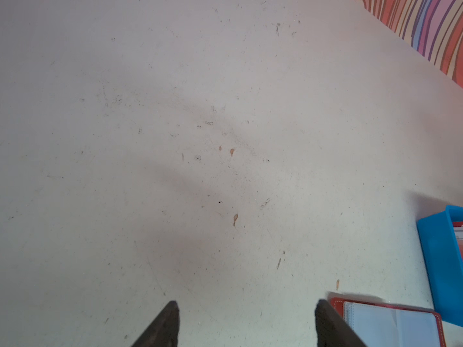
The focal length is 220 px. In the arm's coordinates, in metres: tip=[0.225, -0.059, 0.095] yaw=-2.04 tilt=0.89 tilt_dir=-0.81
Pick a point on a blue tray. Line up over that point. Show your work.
Blue tray: at (438, 243)
Spot straight below the gripper: (202, 299)
Gap right in the image ≈ 0.268 m
Gap up in the image ≈ 0.048 m
Image right, in the arm's axes = (cos(yaw), sin(yaw)) = (cos(-2.04), sin(-2.04)) = (-0.452, -0.892)
Image up, in the arm's axes = (-sin(yaw), cos(yaw)) = (0.892, -0.452)
Move = gap right × image right + gap up × image up = 0.268 × (-0.452, -0.892) + 0.048 × (0.892, -0.452) = (-0.078, -0.261) m
Target = tip + move = (0.225, -0.059) + (-0.078, -0.261) = (0.147, -0.320) m
Length of the move = √((-0.078)² + (-0.261)²) = 0.272 m
Lined up already (within 0.02 m)? 0.272 ≥ 0.02, so no
